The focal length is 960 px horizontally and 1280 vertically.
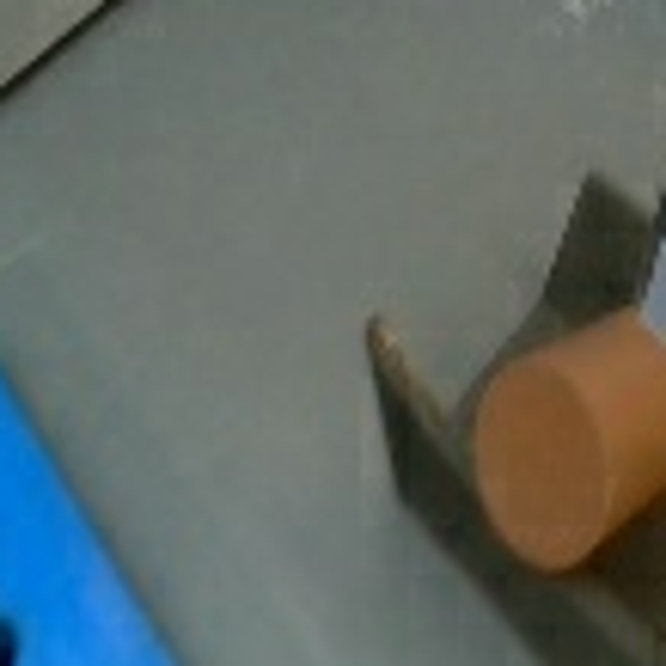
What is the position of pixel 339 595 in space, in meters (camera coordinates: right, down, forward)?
(0.003, 0.065, 0.323)

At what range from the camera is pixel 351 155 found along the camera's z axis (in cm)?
40.8

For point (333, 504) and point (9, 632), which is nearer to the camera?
point (9, 632)

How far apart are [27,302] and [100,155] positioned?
0.06 m

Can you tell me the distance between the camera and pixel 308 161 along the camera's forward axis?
41.1 centimetres

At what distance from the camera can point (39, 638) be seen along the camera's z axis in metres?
0.28

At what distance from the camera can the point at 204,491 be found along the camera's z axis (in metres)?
0.35

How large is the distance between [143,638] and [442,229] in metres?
0.17

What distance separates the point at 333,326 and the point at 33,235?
14.1 cm

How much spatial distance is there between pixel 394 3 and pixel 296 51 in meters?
0.05

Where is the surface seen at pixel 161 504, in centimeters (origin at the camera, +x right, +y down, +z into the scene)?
(-6.1, 4.5, 35.0)

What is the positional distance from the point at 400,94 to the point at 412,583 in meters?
0.17

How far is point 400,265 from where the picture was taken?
1.241 ft

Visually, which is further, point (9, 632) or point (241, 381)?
point (241, 381)

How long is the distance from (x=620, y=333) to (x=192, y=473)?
165mm

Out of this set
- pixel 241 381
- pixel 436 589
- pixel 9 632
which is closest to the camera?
pixel 9 632

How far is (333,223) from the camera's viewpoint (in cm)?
39.4

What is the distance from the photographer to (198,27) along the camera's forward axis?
462 millimetres

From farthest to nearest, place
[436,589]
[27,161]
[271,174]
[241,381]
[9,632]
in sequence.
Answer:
1. [27,161]
2. [271,174]
3. [241,381]
4. [436,589]
5. [9,632]

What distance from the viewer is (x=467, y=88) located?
414 millimetres

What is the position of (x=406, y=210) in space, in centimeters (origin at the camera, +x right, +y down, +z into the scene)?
(3.0, -3.8, 39.0)

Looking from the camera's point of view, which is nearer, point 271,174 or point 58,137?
point 271,174

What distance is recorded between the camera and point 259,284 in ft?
1.27
